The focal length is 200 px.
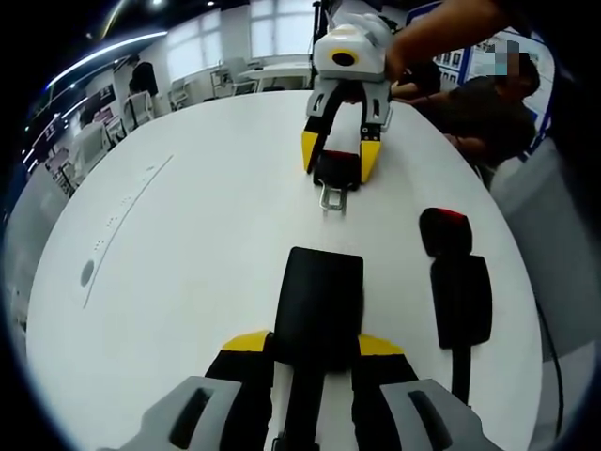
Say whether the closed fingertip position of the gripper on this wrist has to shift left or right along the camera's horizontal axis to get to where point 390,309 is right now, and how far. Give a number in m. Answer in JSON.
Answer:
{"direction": "right", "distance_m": 0.057}

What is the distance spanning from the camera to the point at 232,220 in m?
0.185

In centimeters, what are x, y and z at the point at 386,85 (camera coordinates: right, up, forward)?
(8.9, 17.9, 16.4)

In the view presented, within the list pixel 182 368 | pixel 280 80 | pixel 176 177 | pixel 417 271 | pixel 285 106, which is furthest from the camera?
pixel 280 80

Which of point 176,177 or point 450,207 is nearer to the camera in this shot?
point 450,207

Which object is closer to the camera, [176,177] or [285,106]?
[176,177]

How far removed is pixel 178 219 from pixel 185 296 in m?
0.096

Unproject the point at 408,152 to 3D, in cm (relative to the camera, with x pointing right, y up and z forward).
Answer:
(16.2, 14.2, 27.0)

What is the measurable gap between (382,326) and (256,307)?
92mm

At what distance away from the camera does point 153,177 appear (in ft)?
0.808

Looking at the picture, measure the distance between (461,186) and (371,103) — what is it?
0.183m

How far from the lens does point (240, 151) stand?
26.4 centimetres

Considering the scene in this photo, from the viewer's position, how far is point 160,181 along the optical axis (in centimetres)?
23.5

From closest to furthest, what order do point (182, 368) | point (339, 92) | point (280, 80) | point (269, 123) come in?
point (182, 368) < point (339, 92) < point (269, 123) < point (280, 80)

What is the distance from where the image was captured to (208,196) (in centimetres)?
20.6

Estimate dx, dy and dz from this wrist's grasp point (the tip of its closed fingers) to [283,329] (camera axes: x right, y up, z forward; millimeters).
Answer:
(-17, 11, -18)

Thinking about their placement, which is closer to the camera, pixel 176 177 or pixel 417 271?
pixel 417 271

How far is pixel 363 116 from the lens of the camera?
18.7cm

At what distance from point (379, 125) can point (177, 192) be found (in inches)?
10.23

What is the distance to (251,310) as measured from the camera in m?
0.134

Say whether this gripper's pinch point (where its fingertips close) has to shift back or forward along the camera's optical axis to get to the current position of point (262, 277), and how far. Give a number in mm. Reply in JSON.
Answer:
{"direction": "forward", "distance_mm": 34}

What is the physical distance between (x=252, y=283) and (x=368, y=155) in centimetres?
16.8

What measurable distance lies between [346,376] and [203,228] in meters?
0.180

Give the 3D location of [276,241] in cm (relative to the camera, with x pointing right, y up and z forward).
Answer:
(-2.8, -0.1, 17.0)

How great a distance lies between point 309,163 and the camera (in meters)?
0.215

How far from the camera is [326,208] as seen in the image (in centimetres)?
18.8

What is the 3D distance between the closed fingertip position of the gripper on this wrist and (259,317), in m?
0.042
